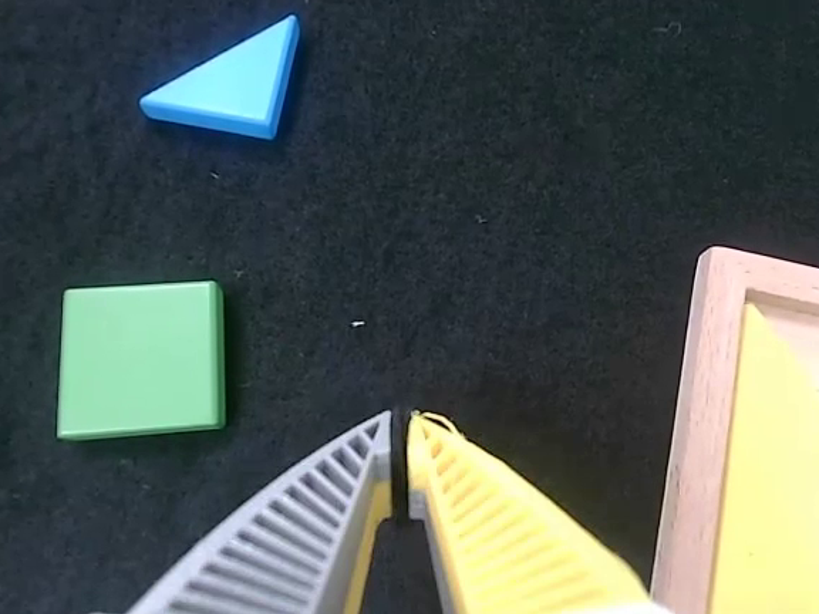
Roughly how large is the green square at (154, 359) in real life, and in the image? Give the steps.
Physical size ≈ 3.6 cm
Endpoints: (60, 365), (222, 356)
Size in the image = sqrt((222 - 60)^2 + (365 - 356)^2) = 162 px
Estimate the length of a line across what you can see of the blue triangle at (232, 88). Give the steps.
Physical size ≈ 2.5 cm
Endpoints: (215, 57), (259, 137)
Size in the image = sqrt((259 - 215)^2 + (137 - 57)^2) = 91 px
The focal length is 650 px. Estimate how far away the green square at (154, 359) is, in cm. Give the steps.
Depth = focal length * physical size / size in the image = 650 * 3.6 / 162 = 14.4 cm
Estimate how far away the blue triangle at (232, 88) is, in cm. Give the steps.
Depth = focal length * physical size / size in the image = 650 * 2.5 / 91 = 17.9 cm
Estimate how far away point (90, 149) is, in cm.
17.2
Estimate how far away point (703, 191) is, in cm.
17.8
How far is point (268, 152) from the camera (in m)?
0.174
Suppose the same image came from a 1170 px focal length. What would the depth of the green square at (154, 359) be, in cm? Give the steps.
Depth = focal length * physical size / size in the image = 1170 * 3.6 / 162 = 26.0 cm
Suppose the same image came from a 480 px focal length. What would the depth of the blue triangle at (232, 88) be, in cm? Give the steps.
Depth = focal length * physical size / size in the image = 480 * 2.5 / 91 = 13.2 cm
